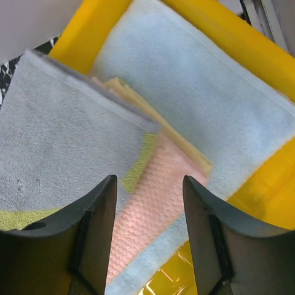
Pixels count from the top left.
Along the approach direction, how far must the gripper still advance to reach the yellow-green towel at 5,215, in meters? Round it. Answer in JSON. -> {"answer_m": 0.01}
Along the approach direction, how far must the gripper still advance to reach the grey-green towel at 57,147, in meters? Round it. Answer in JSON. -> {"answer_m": 0.05}
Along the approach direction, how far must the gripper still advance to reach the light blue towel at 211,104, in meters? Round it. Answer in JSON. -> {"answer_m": 0.08}
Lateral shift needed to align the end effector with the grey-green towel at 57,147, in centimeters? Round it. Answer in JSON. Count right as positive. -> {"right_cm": -8}
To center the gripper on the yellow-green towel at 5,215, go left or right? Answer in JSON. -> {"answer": "left"}
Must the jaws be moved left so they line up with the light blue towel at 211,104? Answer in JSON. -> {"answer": false}
